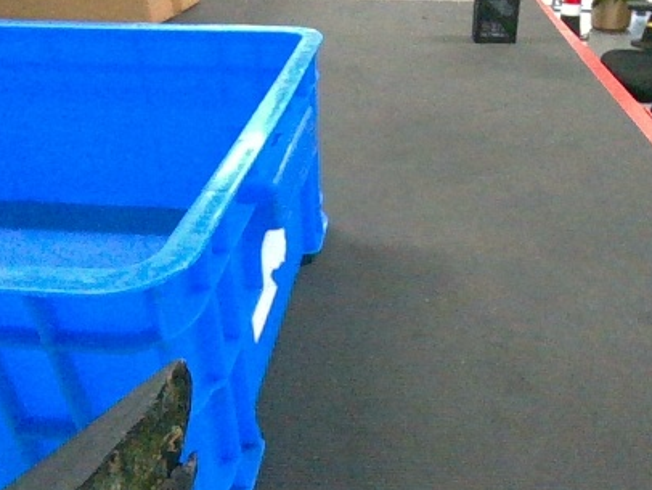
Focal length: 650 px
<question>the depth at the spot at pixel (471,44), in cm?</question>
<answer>113.7 cm</answer>
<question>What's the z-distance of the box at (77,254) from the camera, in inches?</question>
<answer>21.1 in</answer>
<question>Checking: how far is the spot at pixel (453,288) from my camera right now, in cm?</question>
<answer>49.4 cm</answer>
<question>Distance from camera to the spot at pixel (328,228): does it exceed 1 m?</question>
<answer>No</answer>
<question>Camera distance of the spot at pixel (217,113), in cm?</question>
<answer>53.0 cm</answer>
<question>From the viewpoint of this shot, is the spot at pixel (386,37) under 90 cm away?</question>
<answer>No</answer>
